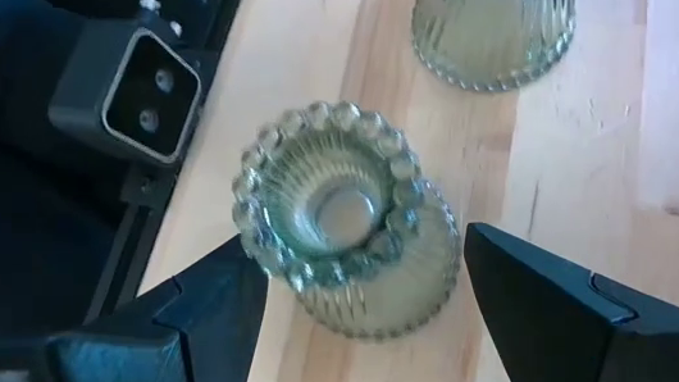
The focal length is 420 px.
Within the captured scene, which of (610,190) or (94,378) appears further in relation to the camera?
(610,190)

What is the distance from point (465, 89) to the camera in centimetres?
17.2

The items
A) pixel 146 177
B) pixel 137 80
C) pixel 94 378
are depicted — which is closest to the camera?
pixel 94 378

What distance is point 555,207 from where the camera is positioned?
0.15 metres

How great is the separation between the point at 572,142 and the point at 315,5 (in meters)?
0.13

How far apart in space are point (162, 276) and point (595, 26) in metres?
0.21

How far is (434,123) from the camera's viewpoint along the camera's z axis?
0.17 m

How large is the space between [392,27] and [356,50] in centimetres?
1.9

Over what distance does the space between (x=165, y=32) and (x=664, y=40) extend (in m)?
0.20

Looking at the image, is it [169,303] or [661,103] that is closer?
[169,303]

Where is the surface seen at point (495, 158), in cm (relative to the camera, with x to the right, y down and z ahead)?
(6.1, -1.3, 16.3)

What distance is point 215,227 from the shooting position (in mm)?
175

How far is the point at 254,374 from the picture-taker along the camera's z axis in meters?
0.16

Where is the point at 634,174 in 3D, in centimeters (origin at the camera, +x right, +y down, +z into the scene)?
(10.8, -0.6, 15.3)

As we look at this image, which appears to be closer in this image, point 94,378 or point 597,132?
point 94,378

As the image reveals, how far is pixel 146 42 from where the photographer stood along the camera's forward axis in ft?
0.47

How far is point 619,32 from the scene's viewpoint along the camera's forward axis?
16.7 centimetres

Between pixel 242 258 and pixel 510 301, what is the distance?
5.5 centimetres

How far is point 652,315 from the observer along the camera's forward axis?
0.204 feet

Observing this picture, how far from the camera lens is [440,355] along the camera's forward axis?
0.490 feet

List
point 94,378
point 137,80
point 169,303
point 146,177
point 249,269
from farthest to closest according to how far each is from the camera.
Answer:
point 146,177 → point 137,80 → point 249,269 → point 169,303 → point 94,378

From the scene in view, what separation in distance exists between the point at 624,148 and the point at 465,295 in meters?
0.08

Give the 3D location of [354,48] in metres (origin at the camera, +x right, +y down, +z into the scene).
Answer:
(0.007, -0.064, 0.186)
